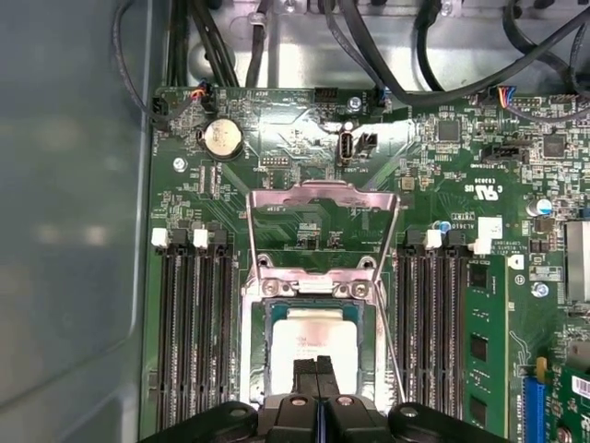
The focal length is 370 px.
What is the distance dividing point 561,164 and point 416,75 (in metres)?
0.094

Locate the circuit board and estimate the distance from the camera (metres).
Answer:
(277, 138), 0.200 metres

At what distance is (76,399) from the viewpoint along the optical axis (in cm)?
14.0

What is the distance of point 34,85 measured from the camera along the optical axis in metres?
0.111

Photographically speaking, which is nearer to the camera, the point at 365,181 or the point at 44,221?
the point at 44,221

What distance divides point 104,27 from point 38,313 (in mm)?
118

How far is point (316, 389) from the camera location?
0.407 feet

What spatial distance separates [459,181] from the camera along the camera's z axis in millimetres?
198

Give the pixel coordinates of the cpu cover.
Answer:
(323, 196)

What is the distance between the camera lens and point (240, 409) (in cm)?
10.3

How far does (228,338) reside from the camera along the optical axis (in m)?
0.191

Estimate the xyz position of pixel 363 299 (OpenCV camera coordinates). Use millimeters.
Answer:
(36, 38, 189)

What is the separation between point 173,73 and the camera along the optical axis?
0.215 meters

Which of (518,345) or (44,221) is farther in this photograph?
(518,345)

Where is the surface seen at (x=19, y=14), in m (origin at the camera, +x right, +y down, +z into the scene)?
(-0.079, -0.061, 0.104)

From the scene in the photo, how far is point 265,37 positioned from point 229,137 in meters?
0.073

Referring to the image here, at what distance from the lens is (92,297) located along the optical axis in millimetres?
149

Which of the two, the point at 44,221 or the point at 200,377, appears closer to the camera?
the point at 44,221

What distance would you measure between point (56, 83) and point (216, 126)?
8.3 centimetres
